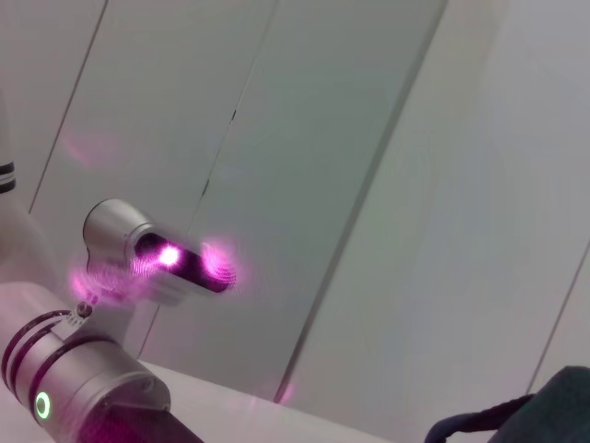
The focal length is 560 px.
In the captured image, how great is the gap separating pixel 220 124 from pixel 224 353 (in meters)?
0.581

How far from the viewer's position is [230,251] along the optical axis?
140.5 centimetres

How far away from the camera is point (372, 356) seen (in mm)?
1040

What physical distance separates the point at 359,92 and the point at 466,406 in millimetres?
881

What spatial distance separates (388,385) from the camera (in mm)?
949

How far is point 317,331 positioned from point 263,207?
34.0 cm

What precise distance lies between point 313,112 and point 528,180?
28.19 inches

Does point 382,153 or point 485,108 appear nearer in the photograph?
point 485,108

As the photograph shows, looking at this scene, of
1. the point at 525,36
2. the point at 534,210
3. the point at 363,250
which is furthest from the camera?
the point at 363,250

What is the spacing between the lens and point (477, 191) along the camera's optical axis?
0.894 metres

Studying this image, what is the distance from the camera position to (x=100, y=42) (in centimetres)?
130.5

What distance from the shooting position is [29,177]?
4.318 ft

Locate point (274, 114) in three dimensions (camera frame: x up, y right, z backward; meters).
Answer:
(0.270, -0.066, -1.383)

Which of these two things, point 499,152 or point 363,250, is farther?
point 363,250

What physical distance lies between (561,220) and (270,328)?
0.895m

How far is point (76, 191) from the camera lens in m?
1.335

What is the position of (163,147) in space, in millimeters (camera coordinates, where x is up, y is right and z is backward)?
(186, -332, -1353)

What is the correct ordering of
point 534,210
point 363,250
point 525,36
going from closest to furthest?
1. point 534,210
2. point 525,36
3. point 363,250

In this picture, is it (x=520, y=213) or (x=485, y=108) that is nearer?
(x=520, y=213)

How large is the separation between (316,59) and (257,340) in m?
0.724

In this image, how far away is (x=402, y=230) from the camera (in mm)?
1115

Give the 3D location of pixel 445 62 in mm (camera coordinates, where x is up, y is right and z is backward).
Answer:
(348, 312, -1210)

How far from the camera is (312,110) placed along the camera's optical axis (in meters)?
1.396
